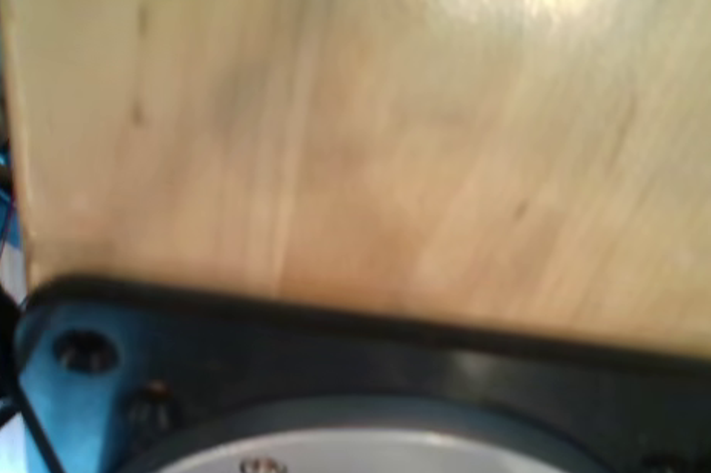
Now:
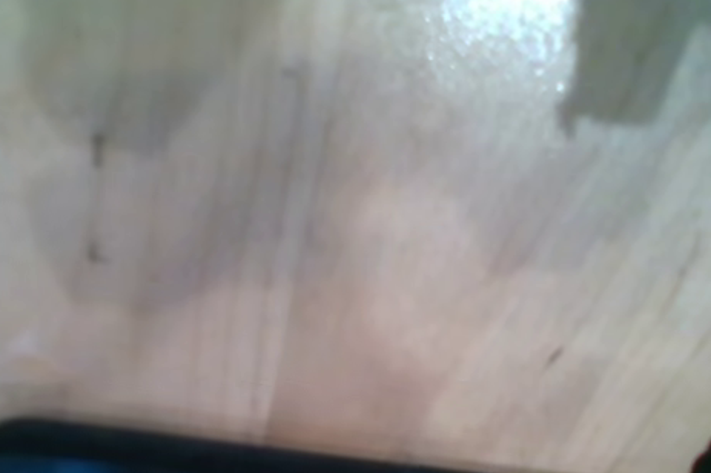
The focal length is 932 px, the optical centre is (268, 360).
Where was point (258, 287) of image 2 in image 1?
[273, 149]
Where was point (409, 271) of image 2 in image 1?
[398, 132]
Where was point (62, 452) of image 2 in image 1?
[108, 300]
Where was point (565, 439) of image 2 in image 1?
[533, 290]
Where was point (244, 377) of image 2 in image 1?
[261, 232]
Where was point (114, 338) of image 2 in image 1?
[152, 197]
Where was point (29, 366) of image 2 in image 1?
[81, 223]
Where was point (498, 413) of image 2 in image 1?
[475, 265]
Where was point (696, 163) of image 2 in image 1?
[631, 32]
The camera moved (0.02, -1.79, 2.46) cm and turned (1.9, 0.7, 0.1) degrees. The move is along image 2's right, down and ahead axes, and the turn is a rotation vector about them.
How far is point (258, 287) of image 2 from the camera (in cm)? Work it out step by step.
In image 1: (273, 149)
Lens distortion: small
Corrected for the turn = (273, 149) rotated by (-1.9, -0.7, -0.1) degrees = (261, 181)
Disparity in y = 181 - 287 = -106 px
Pixels from centre = 181 - 360 = -179 px
Depth = (focal length × move down - pixels from centre × move ahead) / disparity = (932 × (-1.79) - (-179) × 2.46) / (-106) = (-1668.28 - (-440.34)) / (-106) = -1227.94 / (-106) = 11.6 cm
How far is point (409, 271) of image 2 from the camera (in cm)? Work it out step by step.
In image 1: (398, 132)
Lens distortion: small
Corrected for the turn = (398, 132) rotated by (-1.9, -0.7, -0.1) degrees = (385, 165)
Disparity in y = 165 - 271 = -106 px
Pixels from centre = 165 - 360 = -195 px
Depth = (focal length × move down - pixels from centre × move ahead) / disparity = (932 × (-1.79) - (-195) × 2.46) / (-106) = (-1668.28 - (-479.7)) / (-106) = -1188.58 / (-106) = 11.2 cm
